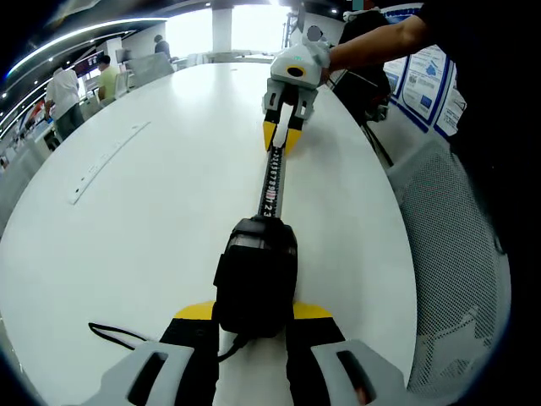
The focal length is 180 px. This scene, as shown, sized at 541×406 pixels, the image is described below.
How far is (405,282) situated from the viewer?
6.64 inches

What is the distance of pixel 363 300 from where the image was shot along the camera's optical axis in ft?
0.524

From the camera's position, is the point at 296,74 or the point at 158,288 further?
the point at 296,74

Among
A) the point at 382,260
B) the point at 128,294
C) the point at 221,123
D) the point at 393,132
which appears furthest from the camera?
the point at 393,132

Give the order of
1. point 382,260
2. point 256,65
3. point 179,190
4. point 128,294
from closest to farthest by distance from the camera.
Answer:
point 128,294
point 382,260
point 179,190
point 256,65

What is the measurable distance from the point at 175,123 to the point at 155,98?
391 mm

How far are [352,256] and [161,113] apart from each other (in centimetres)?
58.9

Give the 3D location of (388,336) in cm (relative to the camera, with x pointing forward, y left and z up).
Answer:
(13.0, -14.6, -14.0)

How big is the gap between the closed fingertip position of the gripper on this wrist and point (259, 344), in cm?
6.6

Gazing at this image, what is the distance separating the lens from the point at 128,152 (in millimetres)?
299

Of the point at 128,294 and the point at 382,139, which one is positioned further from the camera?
the point at 382,139

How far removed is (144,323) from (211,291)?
8.7 centimetres

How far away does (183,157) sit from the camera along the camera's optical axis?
0.283m

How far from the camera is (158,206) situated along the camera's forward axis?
220 mm

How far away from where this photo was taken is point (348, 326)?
14.3cm

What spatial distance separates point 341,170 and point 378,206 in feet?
0.295

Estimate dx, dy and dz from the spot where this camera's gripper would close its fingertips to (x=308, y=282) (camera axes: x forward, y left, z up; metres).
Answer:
(0.058, -0.045, -0.012)

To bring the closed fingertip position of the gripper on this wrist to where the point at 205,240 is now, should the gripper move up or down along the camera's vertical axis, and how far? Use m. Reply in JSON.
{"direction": "up", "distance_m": 0.029}

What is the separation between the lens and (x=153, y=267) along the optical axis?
0.170 metres

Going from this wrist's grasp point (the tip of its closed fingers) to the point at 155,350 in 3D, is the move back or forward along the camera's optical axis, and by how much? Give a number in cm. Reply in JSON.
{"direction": "back", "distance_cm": 6.7}

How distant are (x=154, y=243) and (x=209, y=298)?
96 millimetres

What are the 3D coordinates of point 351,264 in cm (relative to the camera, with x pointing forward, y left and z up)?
(18.6, -10.5, -5.8)

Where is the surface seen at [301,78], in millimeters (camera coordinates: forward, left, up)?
(201, -58, 198)

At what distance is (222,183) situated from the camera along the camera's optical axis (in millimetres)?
249

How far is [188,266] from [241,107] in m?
0.427

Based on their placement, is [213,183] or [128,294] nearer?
[128,294]

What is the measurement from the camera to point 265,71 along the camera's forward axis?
33.68 inches
